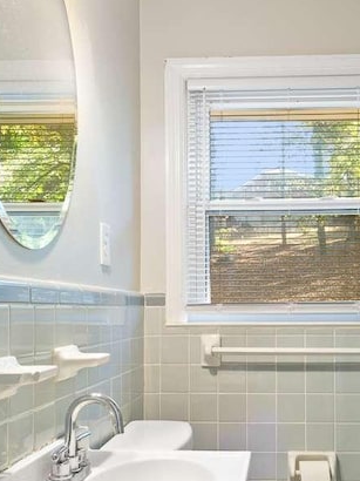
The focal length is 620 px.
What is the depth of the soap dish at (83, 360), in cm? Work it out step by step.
Edge pixels: (53, 365), (109, 354)
Actual size ≈ 13.3 cm
Apparent size = √((109 − 53)² + (365 − 354)²) = 57 px
Distance from the camera = focal length × actual size / apparent size = 620 × 13.3 / 57 = 144.7 cm
